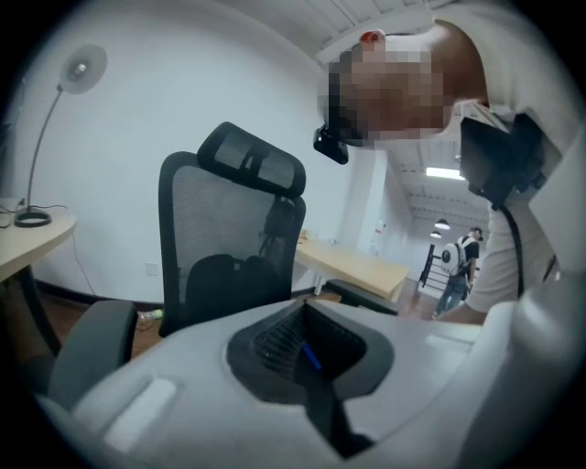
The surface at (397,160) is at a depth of 2.13 meters.
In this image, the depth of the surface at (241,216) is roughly 0.34 meters.
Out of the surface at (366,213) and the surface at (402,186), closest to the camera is the surface at (366,213).
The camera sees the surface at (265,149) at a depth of 0.35 meters.
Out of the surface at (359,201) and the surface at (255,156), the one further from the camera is the surface at (359,201).
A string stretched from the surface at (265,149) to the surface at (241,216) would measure 0.20 meters.
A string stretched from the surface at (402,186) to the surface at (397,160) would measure 0.95 meters.
